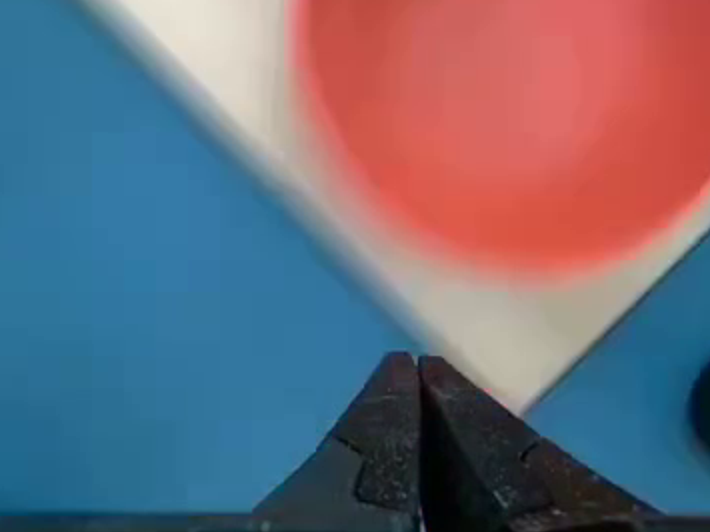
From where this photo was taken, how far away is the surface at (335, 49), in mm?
Close to 209 mm.

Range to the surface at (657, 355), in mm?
Depth: 349 mm.

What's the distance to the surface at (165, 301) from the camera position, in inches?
The surface at (165, 301) sits about 12.3 in away.

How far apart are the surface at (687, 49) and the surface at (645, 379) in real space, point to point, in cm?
20.3 cm or so.

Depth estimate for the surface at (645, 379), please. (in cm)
35.0 cm or so.

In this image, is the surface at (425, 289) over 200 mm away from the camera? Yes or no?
yes

